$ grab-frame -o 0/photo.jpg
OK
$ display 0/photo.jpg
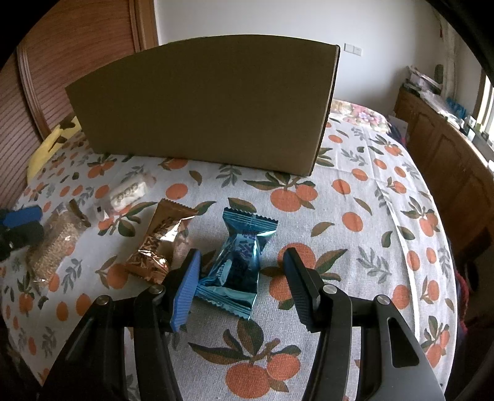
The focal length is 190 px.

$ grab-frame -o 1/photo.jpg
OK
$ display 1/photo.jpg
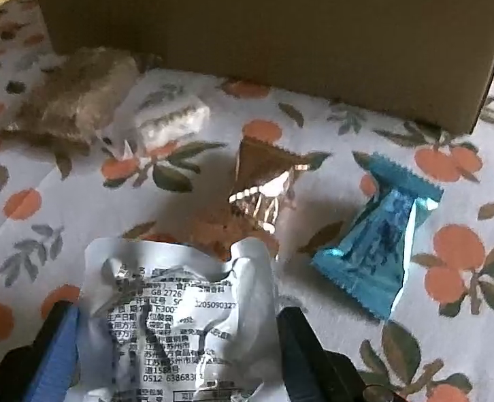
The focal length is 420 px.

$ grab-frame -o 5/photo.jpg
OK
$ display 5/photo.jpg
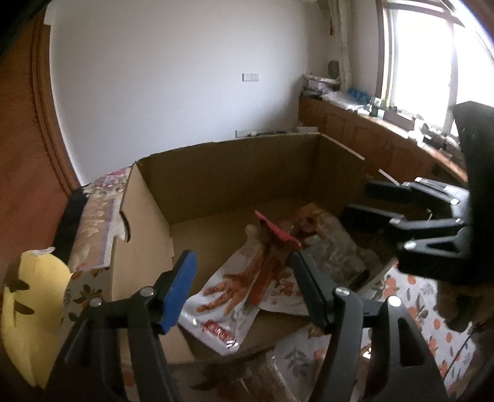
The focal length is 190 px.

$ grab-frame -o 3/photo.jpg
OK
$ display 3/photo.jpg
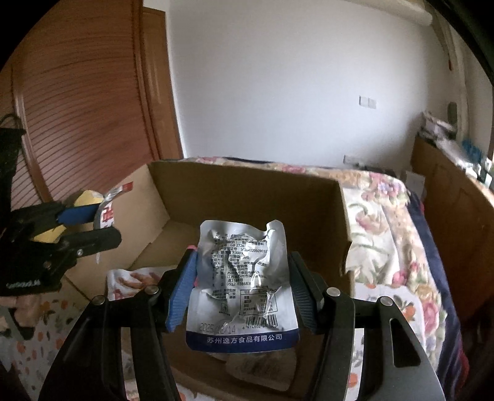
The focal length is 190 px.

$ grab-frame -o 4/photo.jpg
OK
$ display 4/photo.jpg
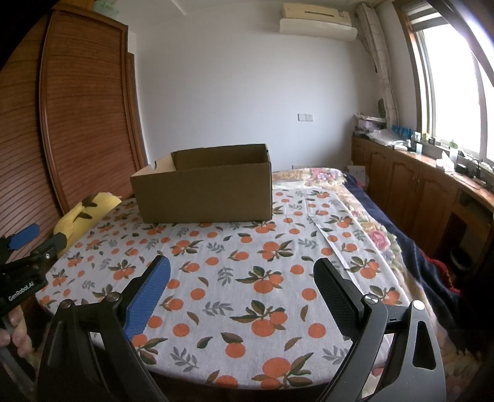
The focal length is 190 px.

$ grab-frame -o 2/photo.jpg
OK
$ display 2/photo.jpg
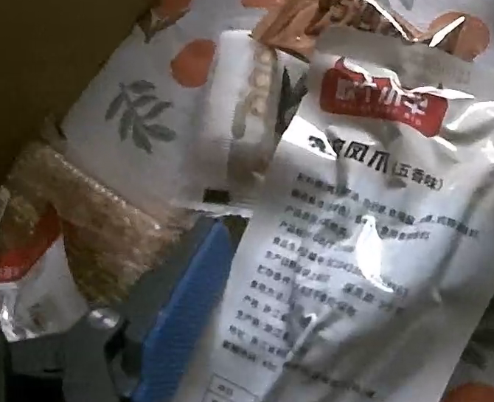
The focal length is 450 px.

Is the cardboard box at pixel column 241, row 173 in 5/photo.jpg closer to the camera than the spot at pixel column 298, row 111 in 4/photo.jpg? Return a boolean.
true

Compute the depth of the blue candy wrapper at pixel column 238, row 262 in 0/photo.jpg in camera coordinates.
11.0 cm

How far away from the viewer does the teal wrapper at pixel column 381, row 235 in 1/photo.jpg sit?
16.0 cm

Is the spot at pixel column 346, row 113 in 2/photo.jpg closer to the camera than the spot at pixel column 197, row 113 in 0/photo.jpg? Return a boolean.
true

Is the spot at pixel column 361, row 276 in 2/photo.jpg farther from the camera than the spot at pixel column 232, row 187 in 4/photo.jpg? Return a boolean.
false

